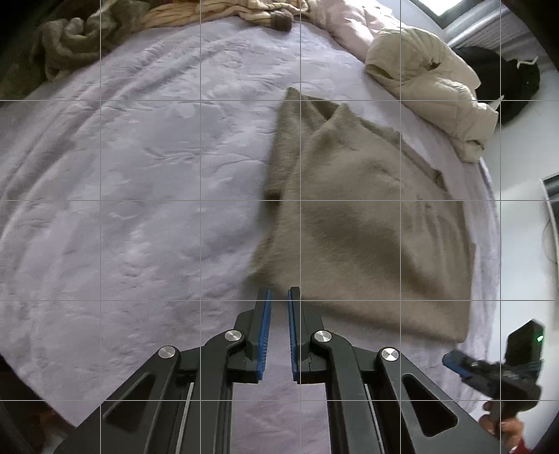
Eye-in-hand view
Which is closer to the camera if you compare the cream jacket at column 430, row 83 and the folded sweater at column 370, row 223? The folded sweater.
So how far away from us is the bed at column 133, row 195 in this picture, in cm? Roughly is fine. 15 centimeters.
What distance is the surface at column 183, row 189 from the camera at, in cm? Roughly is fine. 16 centimeters.
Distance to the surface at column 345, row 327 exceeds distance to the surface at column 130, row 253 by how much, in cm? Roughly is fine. 5 centimeters.
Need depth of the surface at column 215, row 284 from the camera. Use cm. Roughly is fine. 16 centimeters.
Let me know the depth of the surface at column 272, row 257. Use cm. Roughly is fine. 17 centimeters.
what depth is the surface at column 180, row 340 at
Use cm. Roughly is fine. 14 centimeters.
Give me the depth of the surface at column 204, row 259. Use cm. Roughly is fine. 16 centimeters.
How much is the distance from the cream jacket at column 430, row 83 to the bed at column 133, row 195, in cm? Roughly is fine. 56 centimeters.
